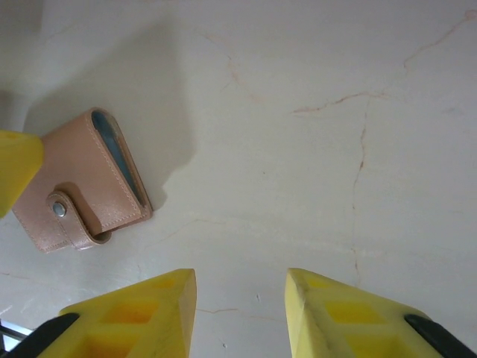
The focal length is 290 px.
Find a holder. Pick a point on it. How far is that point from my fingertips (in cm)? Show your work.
Where the fingertips would meet: at (241, 283), depth ≈ 9.4 cm
Holder: at (86, 183), depth ≈ 18.0 cm
Ahead = object depth − fingertip depth = 18.0 − 9.4 = 8.6 cm
Right of the fingertips ≈ -9.5 cm
Down from the fingertips ≈ -3.1 cm
Distance = √(ahead² + right² + down²) = √(8.6² + (-9.5)² + (-3.1)²) = 13.2 cm
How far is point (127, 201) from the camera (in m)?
0.18
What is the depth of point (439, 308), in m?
0.15
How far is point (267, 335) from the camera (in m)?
0.19
